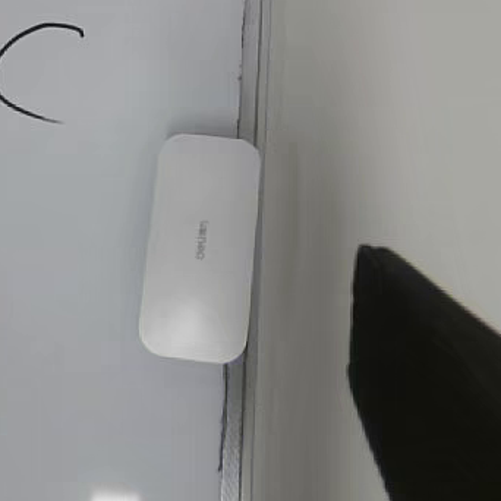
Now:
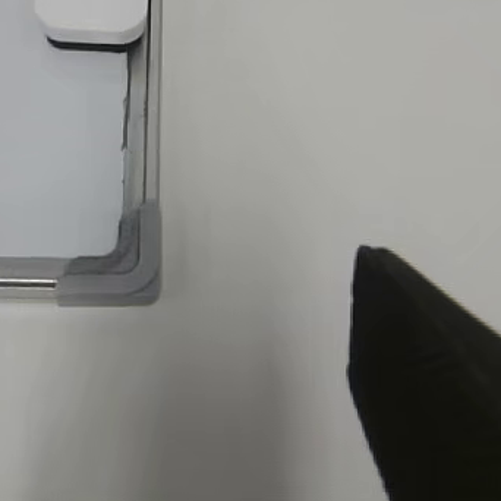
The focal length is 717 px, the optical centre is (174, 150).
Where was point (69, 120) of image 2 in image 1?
[170, 443]
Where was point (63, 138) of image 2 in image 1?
[165, 463]
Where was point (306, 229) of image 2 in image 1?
out of view
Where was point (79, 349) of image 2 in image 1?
out of view
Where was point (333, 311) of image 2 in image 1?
out of view
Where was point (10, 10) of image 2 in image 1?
[114, 300]
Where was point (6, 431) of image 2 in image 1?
out of view
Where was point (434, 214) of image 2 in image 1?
out of view
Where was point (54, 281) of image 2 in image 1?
out of view
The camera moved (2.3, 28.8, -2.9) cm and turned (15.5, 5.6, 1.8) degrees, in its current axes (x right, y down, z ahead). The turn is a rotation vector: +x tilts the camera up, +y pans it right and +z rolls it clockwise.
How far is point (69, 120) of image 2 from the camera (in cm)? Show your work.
Match in image 1: (170, 443)
Lens distortion: small
With the camera's turn undone = (170, 443) rotated by (-15.5, -5.6, -1.8) degrees = (107, 708)
Parallax in y = 708 - 120 = 588 px
Pixels from centre = 708 - 150 = 558 px
Depth = (focal length * move down - pixels from centre * move ahead) / parallax = (717 * 28.8 - 558 * (-2.9)) / 588 = (20649.6 - (-1618.2)) / 588 = 22267.8 / 588 = 37.9 cm
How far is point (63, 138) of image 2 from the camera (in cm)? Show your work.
Match in image 1: (165, 463)
Lens distortion: small
With the camera's turn undone = (165, 463) rotated by (-15.5, -5.6, -1.8) degrees = (101, 737)
Parallax in y = 737 - 138 = 599 px
Pixels from centre = 737 - 150 = 587 px
Depth = (focal length * move down - pixels from centre * move ahead) / parallax = (717 * 28.8 - 587 * (-2.9)) / 599 = (20649.6 - (-1702.3)) / 599 = 22351.9 / 599 = 37.3 cm
